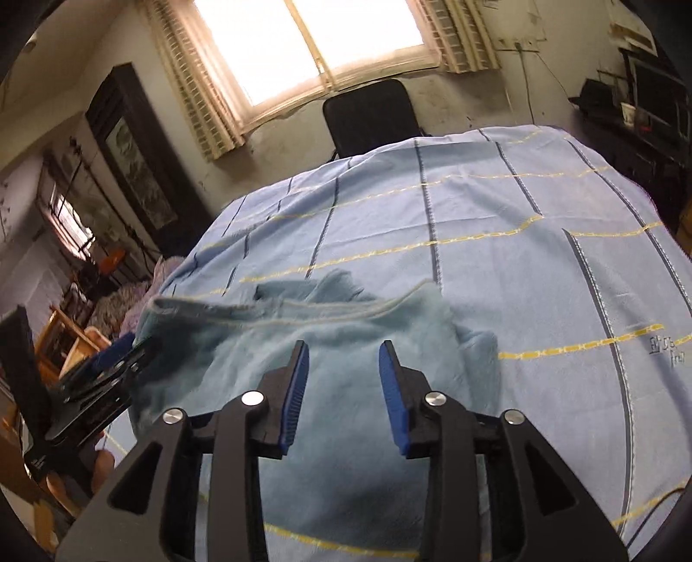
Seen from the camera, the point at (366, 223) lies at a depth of 39 cm.
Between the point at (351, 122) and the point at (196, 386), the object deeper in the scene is the point at (351, 122).
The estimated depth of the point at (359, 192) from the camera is 47 cm.
